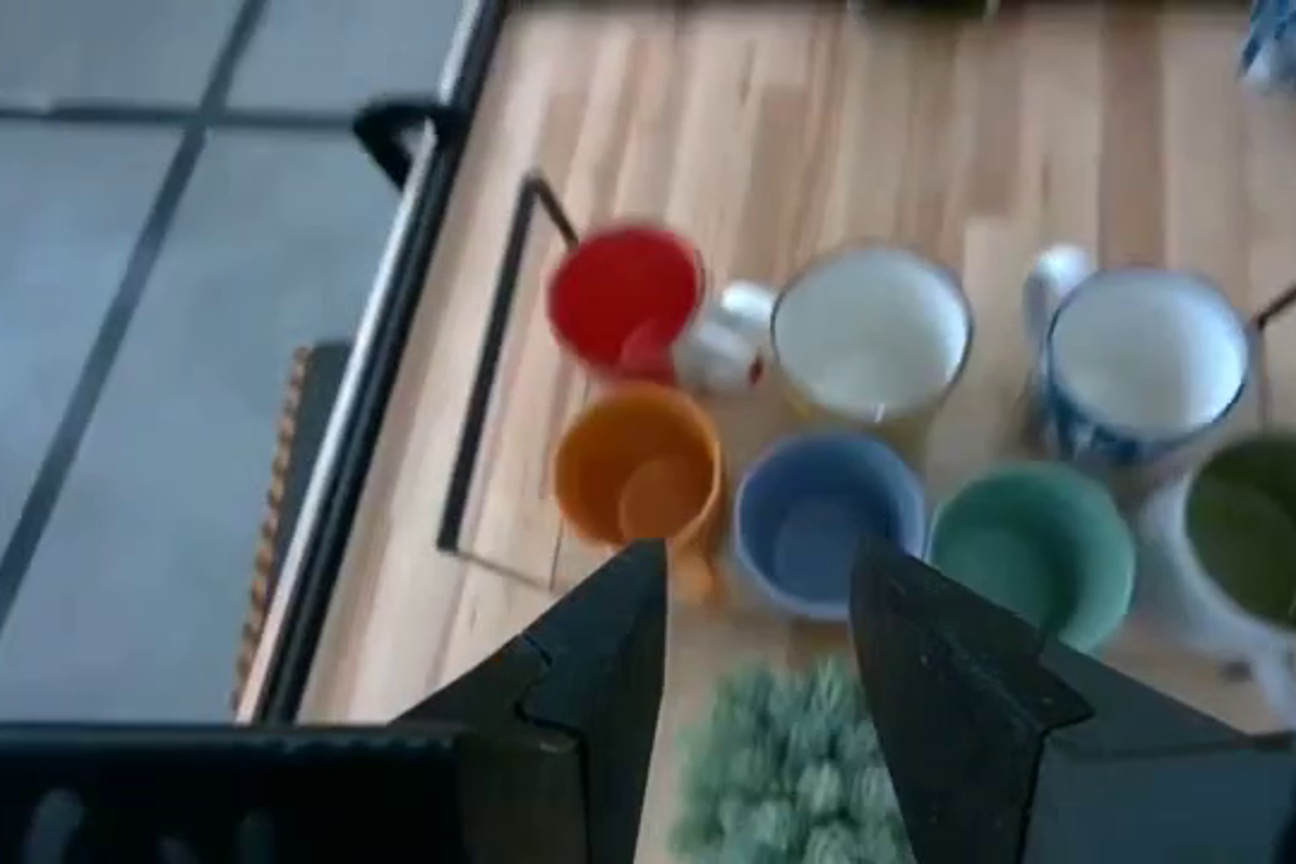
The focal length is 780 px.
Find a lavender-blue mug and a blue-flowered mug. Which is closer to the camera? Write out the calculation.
Lavender-blue mug: at (829, 493), depth: about 43.6 cm
Blue-flowered mug: at (1138, 332), depth: about 35.3 cm
Compare the depths: 35.3 < 43.6
Closer: blue-flowered mug
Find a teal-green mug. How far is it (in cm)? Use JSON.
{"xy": [1033, 536], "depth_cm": 42.0}
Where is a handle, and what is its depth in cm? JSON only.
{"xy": [392, 118], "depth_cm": 64.1}
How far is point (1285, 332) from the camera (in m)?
0.49
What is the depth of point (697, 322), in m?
0.39
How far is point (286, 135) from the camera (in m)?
1.86
